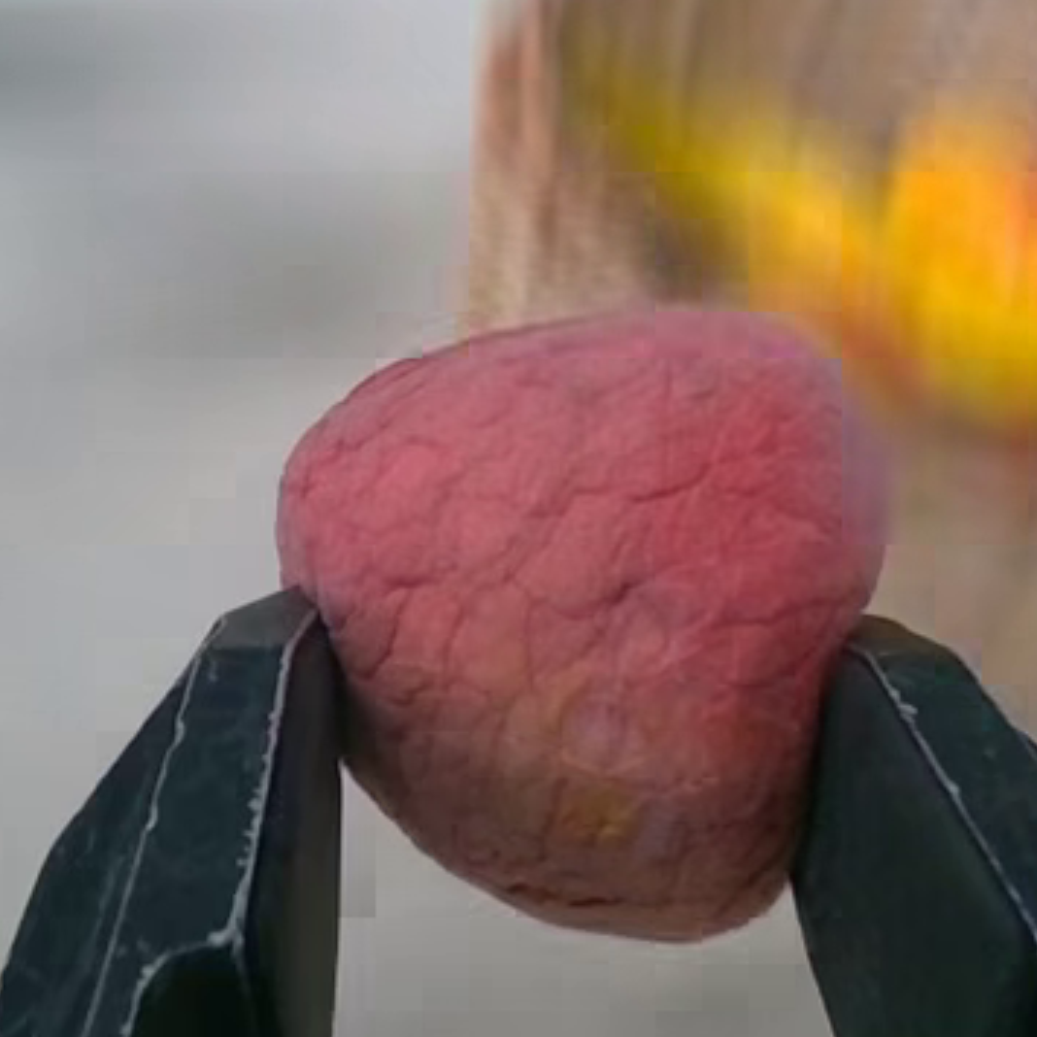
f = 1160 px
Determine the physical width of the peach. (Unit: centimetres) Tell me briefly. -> Just about 3.8 centimeters.
